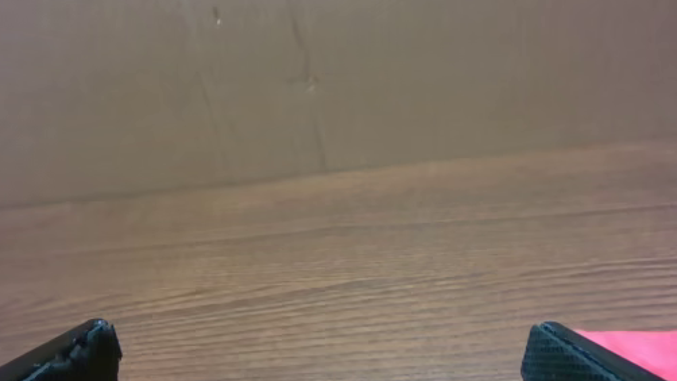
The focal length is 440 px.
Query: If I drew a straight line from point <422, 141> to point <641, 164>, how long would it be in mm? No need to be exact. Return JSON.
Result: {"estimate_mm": 256}
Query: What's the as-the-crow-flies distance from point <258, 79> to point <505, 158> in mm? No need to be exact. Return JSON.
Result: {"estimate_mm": 349}
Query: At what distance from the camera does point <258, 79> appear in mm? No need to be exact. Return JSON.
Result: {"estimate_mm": 593}
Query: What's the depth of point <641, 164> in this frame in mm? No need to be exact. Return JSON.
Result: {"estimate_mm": 518}
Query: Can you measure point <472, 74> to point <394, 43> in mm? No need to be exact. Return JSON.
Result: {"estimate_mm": 107}
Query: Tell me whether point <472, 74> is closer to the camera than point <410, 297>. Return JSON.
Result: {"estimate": false}
